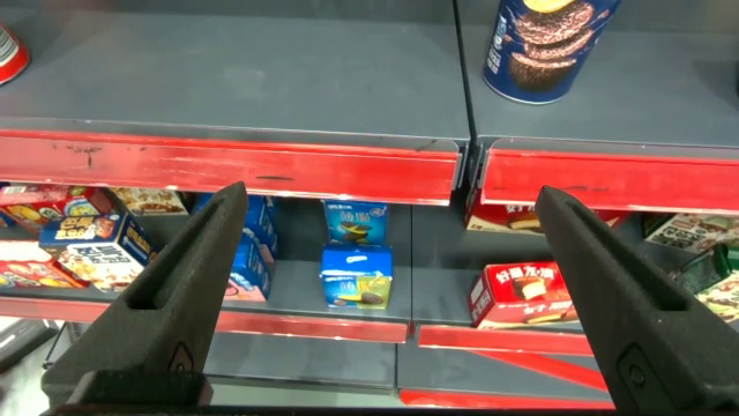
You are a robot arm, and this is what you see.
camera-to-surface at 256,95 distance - 28.9 centimetres
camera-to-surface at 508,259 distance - 64.1 centimetres
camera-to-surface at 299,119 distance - 27.7 centimetres
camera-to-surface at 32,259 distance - 54.0 centimetres
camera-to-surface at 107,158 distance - 27.4 centimetres
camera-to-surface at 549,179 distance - 28.3 centimetres
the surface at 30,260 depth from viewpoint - 54.2 centimetres
